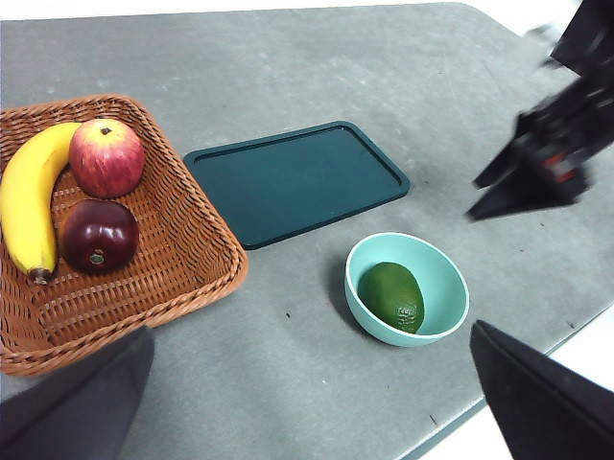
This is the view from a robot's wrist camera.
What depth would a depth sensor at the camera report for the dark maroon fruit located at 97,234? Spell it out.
Thirty-seven centimetres.
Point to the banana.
26,197
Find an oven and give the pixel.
No oven in this image.
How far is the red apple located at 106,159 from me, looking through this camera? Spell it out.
Forty-two centimetres.
